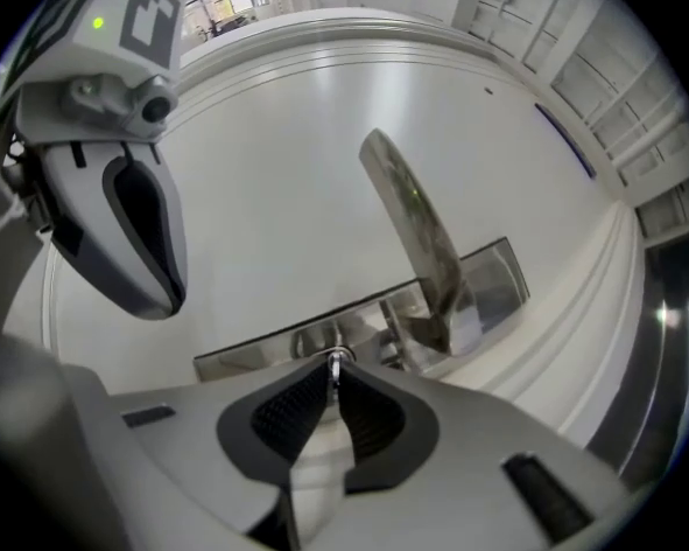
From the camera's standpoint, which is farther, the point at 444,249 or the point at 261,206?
the point at 261,206

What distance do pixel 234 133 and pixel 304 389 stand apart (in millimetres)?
304

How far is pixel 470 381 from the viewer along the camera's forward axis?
107mm

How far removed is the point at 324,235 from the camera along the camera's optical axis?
0.496 ft

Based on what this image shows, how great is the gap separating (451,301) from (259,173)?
20.9cm

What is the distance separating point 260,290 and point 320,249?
0.06 meters

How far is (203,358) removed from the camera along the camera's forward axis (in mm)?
125

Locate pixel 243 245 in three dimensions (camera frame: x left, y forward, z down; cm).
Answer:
(9.5, 14.9, -2.8)

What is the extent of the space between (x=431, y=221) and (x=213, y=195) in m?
0.22

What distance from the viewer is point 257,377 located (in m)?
0.07

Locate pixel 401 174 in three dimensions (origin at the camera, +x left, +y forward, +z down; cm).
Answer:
(-3.0, 8.3, -5.3)

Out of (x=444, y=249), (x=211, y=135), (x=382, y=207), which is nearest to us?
(x=444, y=249)

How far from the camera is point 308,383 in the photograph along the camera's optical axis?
0.09 meters

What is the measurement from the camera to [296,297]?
14.2 centimetres

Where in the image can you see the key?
[336,367]

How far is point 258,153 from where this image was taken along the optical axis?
0.17 metres

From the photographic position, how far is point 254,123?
0.18 meters

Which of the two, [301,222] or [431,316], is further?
[301,222]
